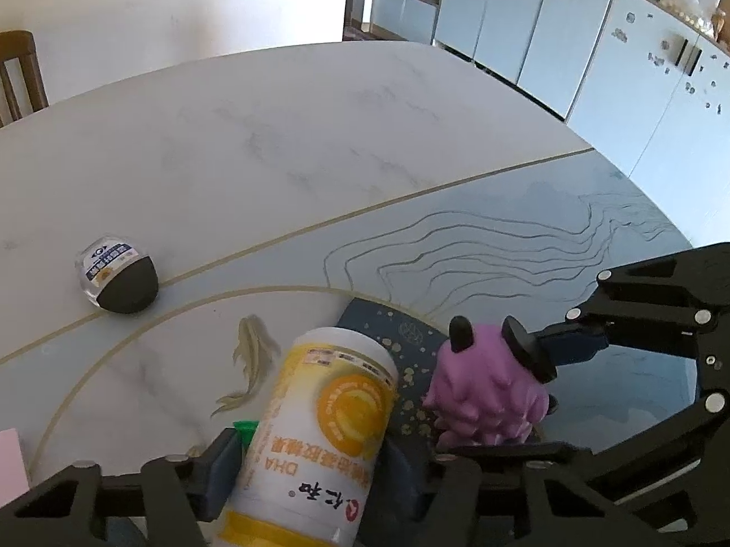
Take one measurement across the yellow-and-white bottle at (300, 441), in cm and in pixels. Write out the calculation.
Actual size ~ 4.0 cm
Endpoints: (257, 429), (375, 464)
Apparent size = sqrt((375 - 257)**2 + (464 - 429)**2) = 123 px
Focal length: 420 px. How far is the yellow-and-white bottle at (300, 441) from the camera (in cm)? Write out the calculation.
Depth = focal length * actual size / apparent size = 420 * 4.0 / 123 = 13.7 cm
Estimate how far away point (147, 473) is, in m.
0.094
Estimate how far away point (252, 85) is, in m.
0.337
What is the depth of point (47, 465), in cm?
15.8
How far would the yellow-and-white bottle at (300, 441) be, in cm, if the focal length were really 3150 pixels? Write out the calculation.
Depth = focal length * actual size / apparent size = 3150 * 4.0 / 123 = 102.4 cm
